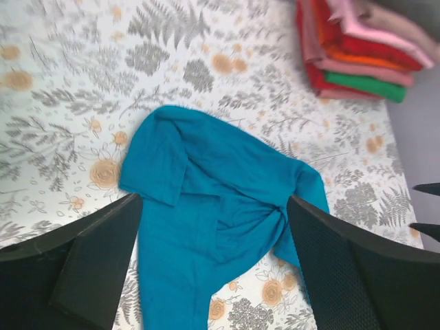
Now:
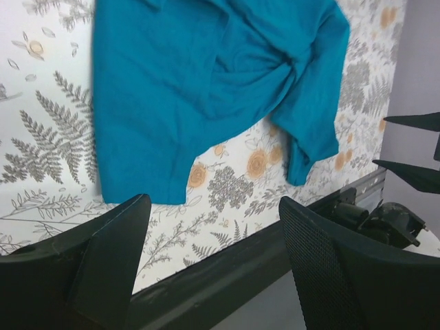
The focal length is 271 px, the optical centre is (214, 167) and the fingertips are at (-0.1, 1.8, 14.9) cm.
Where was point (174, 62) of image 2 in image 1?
[188, 232]
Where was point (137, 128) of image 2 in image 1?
[165, 281]
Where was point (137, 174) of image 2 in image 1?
[168, 313]
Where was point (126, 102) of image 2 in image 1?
[158, 264]
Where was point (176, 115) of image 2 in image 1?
[192, 266]
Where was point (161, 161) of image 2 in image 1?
[184, 301]
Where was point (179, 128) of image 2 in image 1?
[195, 275]
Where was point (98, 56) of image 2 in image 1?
[140, 240]
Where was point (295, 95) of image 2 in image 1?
[287, 232]
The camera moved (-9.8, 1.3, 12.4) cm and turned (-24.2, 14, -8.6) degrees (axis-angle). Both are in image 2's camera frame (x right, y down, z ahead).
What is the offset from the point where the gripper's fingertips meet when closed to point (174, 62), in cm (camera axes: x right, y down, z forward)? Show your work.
Match in image 1: (188, 232)
Lens distortion: small
Without the rotation = (188, 232) rotated by (24.2, -14, 8.6) degrees = (117, 106)
Parallax in x = 117 - 174 = -57 px
Pixels from centre = 117 - 214 = -97 px
Depth = (focal length * move right - pixels from centre * move ahead) / parallax = (271 * (-9.8) - (-97) * 12.4) / (-57) = (-2655.8 - (-1202.8)) / (-57) = -1453 / (-57) = 25.5 cm
Right of the camera = (x - centre x) * depth / focal length = (174 - 214) * 25.5 / 271 = -3.8 cm
Down from the camera = (y - centre y) * depth / focal length = (62 - 167) * 25.5 / 271 = -9.9 cm
From the fingertips = (right, down, depth) - fingertips = (-3.8, -9.9, 25.5) - (-0.1, 1.8, 14.9) = (-3.7, -11.7, 10.6) cm
Between the fingers? no
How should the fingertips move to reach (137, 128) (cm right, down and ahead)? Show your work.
Match in image 1: (165, 281)
Lens distortion: small
Without the rotation = (165, 281) rotated by (24.2, -14, 8.6) degrees = (90, 151)
Parallax in x = 90 - 137 = -47 px
Pixels from centre = 90 - 214 = -124 px
Depth = (focal length * move right - pixels from centre * move ahead) / parallax = (271 * (-9.8) - (-124) * 12.4) / (-47) = (-2655.8 - (-1537.6)) / (-47) = -1118.2 / (-47) = 23.8 cm
Right of the camera = (x - centre x) * depth / focal length = (137 - 214) * 23.8 / 271 = -6.8 cm
Down from the camera = (y - centre y) * depth / focal length = (128 - 167) * 23.8 / 271 = -3.4 cm
From the fingertips = (right, down, depth) - fingertips = (-6.8, -3.4, 23.8) - (-0.1, 1.8, 14.9) = (-6.7, -5.2, 8.9) cm
Between the fingers? no
